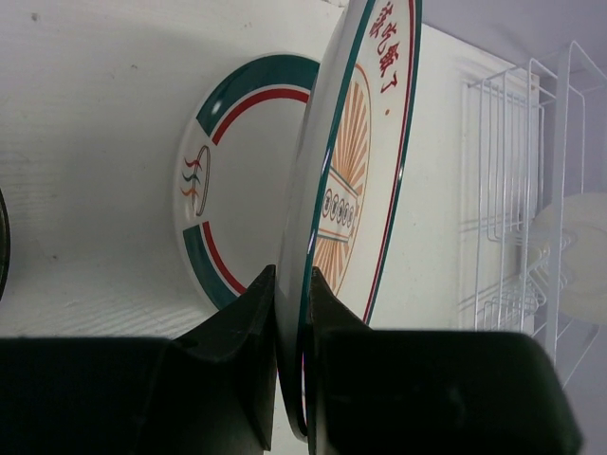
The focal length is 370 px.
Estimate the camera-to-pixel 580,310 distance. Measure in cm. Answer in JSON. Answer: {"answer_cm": 55.4}
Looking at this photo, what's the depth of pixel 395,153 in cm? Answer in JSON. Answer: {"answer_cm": 23.7}
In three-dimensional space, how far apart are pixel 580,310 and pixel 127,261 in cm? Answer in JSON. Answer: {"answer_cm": 63.1}
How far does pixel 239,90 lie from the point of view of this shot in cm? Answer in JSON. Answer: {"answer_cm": 22.5}
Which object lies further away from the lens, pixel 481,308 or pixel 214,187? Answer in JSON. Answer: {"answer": "pixel 481,308"}
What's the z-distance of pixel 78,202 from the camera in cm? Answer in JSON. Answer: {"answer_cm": 18.3}
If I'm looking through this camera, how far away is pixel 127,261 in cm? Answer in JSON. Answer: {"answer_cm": 20.2}
